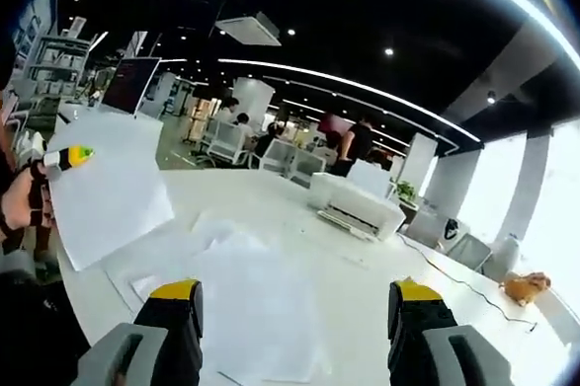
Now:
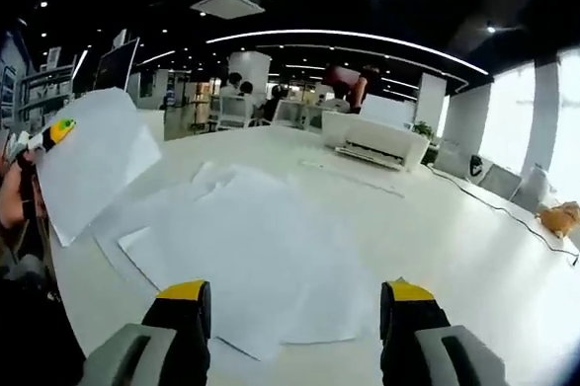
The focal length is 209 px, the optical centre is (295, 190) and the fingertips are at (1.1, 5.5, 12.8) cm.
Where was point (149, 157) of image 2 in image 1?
[165, 214]
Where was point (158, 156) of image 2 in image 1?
[172, 215]
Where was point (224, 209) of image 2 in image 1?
[220, 270]
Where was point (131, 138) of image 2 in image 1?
[150, 195]
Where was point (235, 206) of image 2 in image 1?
[229, 268]
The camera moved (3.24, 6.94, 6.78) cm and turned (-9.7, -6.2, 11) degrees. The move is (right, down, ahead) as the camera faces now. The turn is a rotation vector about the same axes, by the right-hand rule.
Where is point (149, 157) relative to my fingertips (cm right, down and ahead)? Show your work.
Match in image 1: (165, 214)
Lens distortion: too large to triangulate
Estimated depth ≈ 22.5 cm
Right of the camera ≈ -19.3 cm
Down from the camera ≈ -4.4 cm
From the fingertips = (right, down, depth) - fingertips = (-19.3, -4.4, 22.5) - (1.1, 5.5, 12.8) = (-20.4, -9.9, 9.7) cm
Between the fingers? no
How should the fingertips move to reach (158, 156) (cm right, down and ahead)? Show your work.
Match in image 1: (172, 215)
Lens distortion: too large to triangulate
Estimated depth ≈ 23.6 cm
Right of the camera ≈ -18.5 cm
Down from the camera ≈ -4.6 cm
From the fingertips = (right, down, depth) - fingertips = (-18.5, -4.6, 23.6) - (1.1, 5.5, 12.8) = (-19.6, -10.1, 10.8) cm
Between the fingers? no
